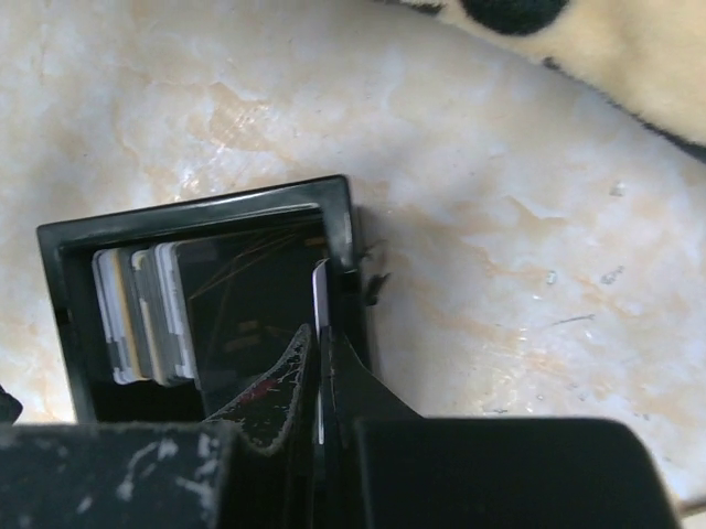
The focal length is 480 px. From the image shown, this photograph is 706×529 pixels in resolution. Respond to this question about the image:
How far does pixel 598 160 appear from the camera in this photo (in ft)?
0.678

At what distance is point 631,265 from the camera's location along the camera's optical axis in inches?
8.32

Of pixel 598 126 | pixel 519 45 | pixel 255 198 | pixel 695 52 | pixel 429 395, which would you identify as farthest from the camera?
pixel 429 395

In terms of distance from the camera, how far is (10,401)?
0.118 m

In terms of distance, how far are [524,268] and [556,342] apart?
3.7 centimetres

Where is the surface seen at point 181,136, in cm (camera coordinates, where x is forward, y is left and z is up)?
(23.5, 8.6, 6.4)

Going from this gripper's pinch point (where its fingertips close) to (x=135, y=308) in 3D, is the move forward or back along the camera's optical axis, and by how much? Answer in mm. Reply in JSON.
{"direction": "forward", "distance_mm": 25}

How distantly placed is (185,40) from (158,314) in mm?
139

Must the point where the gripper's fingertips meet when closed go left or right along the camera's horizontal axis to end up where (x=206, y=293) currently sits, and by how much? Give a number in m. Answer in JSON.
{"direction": "left", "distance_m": 0.044}

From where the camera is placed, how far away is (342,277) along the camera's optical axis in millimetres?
146

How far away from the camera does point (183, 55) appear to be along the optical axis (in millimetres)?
229

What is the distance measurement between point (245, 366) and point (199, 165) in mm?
112

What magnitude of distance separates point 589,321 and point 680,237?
2.00 inches

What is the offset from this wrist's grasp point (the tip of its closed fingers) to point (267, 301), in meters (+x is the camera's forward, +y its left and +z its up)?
(0.025, 0.022, 0.008)

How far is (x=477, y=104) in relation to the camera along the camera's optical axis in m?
0.210

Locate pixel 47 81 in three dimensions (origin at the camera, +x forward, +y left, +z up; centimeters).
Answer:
(24.4, 16.1, 9.7)

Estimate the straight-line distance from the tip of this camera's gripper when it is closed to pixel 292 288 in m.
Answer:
0.031

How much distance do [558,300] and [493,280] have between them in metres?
0.030

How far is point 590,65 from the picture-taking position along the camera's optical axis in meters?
0.123

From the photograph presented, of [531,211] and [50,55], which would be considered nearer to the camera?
[531,211]

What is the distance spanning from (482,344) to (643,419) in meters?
0.079

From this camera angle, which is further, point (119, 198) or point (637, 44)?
point (119, 198)

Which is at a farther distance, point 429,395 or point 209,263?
point 429,395

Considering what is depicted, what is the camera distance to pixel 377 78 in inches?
8.46

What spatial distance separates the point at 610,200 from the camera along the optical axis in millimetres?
209

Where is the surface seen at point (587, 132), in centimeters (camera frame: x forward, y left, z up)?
(20.6, -10.0, 5.6)

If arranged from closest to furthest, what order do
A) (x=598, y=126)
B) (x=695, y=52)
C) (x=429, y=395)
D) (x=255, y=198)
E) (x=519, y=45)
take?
(x=695, y=52)
(x=519, y=45)
(x=255, y=198)
(x=598, y=126)
(x=429, y=395)
